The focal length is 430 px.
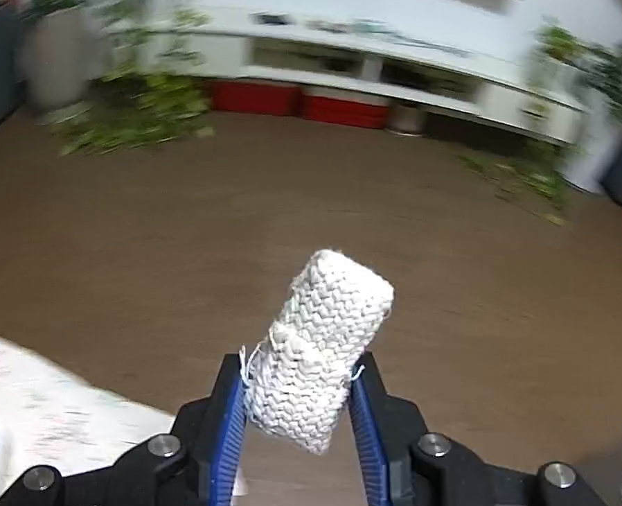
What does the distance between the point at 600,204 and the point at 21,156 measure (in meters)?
2.599

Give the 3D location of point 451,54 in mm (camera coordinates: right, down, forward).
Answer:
(606, -846, 1605)

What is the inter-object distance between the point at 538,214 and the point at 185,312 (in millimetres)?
1394

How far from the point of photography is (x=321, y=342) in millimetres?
103

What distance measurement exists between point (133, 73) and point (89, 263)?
2.546 ft

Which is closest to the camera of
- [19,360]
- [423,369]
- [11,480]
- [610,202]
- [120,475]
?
[120,475]

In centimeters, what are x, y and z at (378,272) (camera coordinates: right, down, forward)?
(18.6, 5.4, 116.1)

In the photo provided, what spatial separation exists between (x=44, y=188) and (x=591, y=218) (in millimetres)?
2213

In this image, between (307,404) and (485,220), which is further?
(485,220)

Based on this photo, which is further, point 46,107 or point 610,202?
point 610,202

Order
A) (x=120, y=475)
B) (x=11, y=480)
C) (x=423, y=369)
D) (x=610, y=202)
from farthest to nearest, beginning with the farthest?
(x=610, y=202), (x=423, y=369), (x=11, y=480), (x=120, y=475)

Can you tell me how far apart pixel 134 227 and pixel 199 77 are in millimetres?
683

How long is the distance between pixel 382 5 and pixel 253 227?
3.798 ft

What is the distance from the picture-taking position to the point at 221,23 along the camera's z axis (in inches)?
54.54

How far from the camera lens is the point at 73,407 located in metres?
0.314

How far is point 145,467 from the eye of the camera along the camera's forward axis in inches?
2.66

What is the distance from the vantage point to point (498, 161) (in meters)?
1.812

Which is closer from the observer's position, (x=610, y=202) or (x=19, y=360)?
(x=19, y=360)

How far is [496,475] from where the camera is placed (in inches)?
2.76

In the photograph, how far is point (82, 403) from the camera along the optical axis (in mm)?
321

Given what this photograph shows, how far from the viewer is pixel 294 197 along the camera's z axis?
1.347 m

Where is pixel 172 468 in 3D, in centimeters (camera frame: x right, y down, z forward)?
(-2.6, 4.1, 7.0)

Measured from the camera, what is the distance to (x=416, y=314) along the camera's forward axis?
107.2 centimetres
